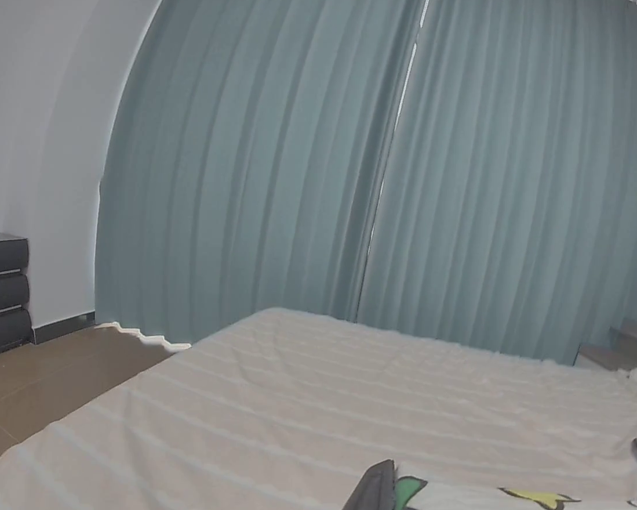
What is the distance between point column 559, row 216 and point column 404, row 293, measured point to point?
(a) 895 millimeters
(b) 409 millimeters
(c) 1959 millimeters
(a) 895 millimeters
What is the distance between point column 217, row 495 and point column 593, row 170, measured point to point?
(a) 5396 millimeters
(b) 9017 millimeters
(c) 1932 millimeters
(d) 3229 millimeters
(c) 1932 millimeters
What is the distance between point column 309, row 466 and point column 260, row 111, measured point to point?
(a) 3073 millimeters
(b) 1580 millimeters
(b) 1580 millimeters
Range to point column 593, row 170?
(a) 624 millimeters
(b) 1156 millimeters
(b) 1156 millimeters
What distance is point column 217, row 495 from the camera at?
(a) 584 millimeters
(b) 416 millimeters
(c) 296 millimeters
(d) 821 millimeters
(c) 296 millimeters
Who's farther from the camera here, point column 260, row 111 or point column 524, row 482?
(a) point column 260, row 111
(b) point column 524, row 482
(a) point column 260, row 111
